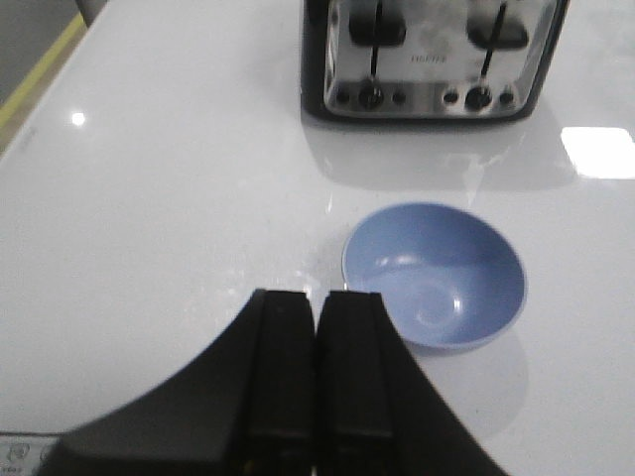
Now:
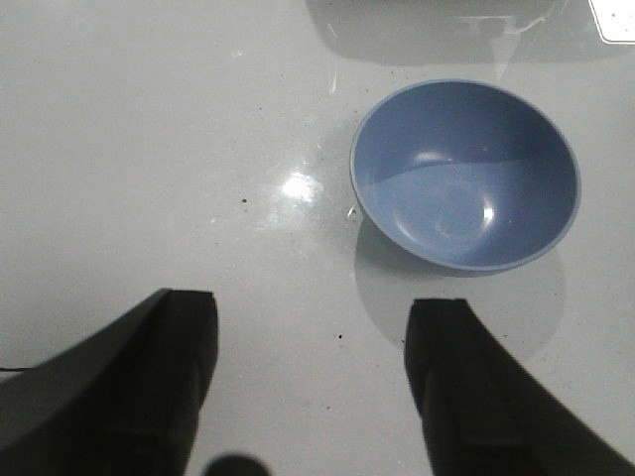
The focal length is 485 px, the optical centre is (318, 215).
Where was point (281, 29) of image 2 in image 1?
[288, 162]
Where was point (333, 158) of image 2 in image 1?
[329, 261]
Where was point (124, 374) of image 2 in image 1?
on the gripper
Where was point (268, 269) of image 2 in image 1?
hidden
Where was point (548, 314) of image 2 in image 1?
[512, 395]
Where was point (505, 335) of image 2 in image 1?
[476, 412]
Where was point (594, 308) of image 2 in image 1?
[552, 390]
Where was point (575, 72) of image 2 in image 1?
[526, 198]
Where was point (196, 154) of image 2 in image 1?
[215, 257]
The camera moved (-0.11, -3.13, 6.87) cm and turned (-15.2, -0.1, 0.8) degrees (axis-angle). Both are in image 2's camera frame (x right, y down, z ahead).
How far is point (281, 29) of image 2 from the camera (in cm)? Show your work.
In image 1: (288, 162)
Lens distortion: small
With the camera's turn undone = (288, 162) rotated by (15.2, 0.1, -0.8) degrees = (285, 25)
Disparity in x = 285 - 281 = 4 px, too small to triangulate
Estimated depth ≈ 42.5 cm
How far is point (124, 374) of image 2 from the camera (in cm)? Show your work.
In image 1: it moves with the camera, so can't triangulate
Estimated depth ≈ 8.4 cm
